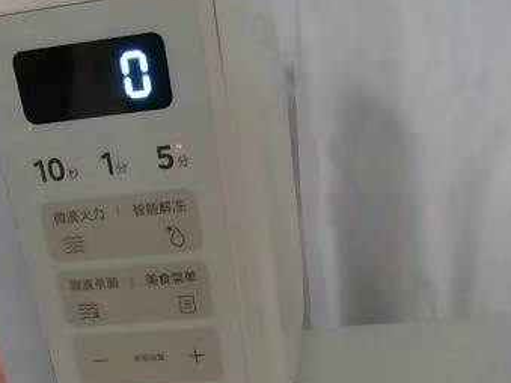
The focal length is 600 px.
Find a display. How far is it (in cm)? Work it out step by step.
Position in the image: (104, 77)
Opposite edges: (20, 90), (168, 69)
Size in the image = sqrt((168 - 20)^2 + (90 - 69)^2) = 149 px
True size: about 5.1 cm
Depth = focal length * true size / size in the image = 600 * 5.1 / 149 = 20.5 cm
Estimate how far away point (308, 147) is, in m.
0.529
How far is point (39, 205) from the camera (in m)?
0.213
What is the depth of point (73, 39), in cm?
19.1
